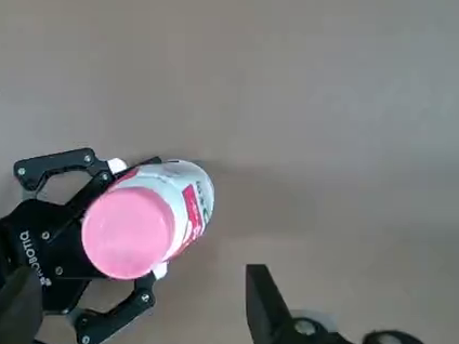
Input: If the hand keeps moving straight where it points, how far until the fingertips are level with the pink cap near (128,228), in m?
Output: about 0.029 m
